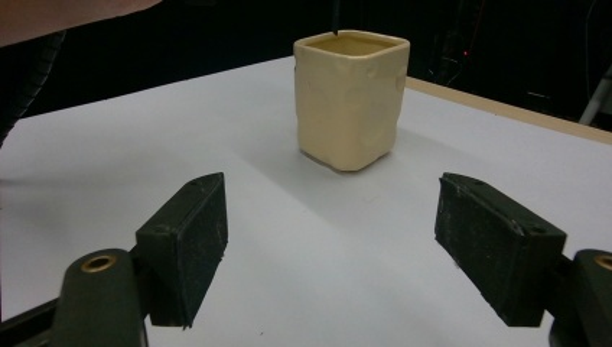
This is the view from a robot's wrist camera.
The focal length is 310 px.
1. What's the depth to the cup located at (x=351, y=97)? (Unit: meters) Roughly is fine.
0.25 m
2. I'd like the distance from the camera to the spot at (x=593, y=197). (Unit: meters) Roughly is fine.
0.26 m
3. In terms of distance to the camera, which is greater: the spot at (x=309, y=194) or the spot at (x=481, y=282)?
the spot at (x=309, y=194)
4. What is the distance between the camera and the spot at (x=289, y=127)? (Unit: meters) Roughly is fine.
0.38 m
